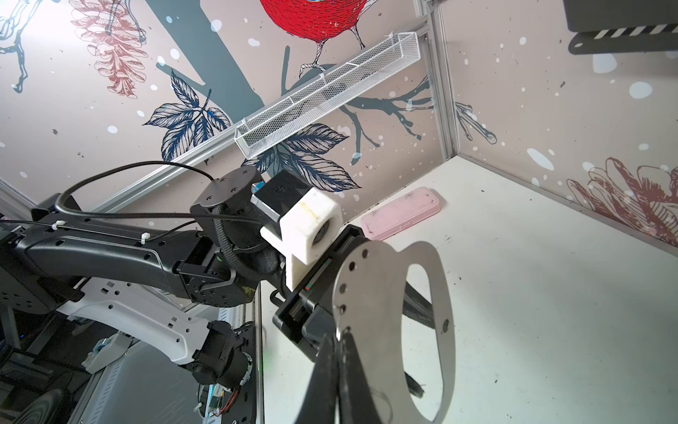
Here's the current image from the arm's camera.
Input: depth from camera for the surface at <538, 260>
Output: The surface at <538, 260> sits about 0.433 metres away.
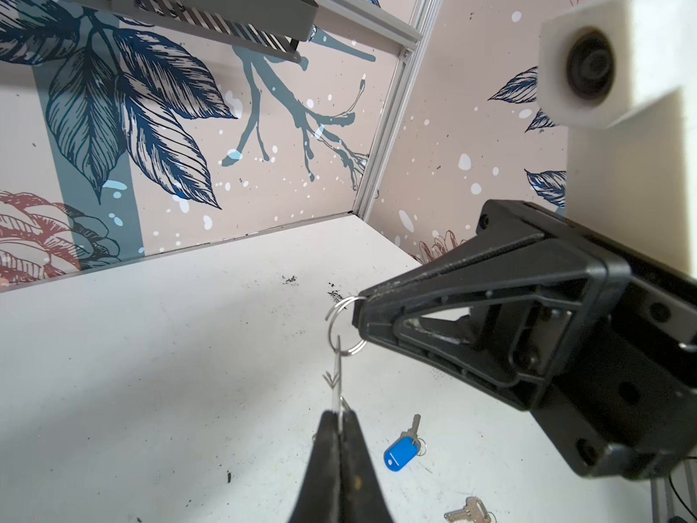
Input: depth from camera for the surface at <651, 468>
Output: The surface at <651, 468> sits about 0.100 metres away.
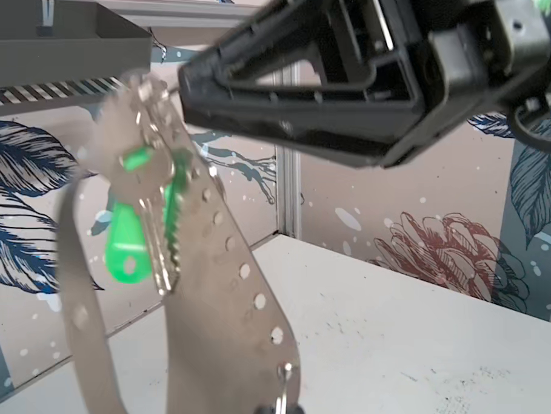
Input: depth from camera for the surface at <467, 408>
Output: The surface at <467, 408> sits about 0.467 metres away.
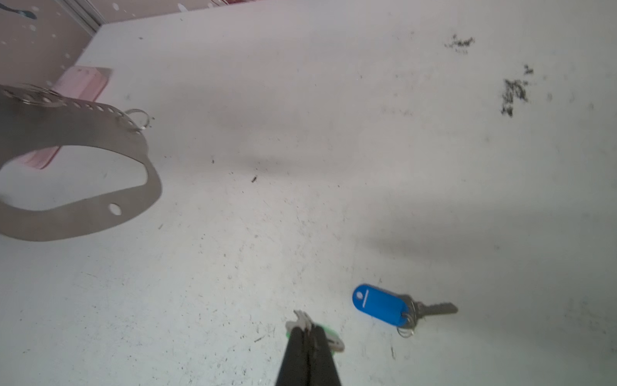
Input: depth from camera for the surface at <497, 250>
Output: The surface at <497, 250> sits about 0.228 metres away.
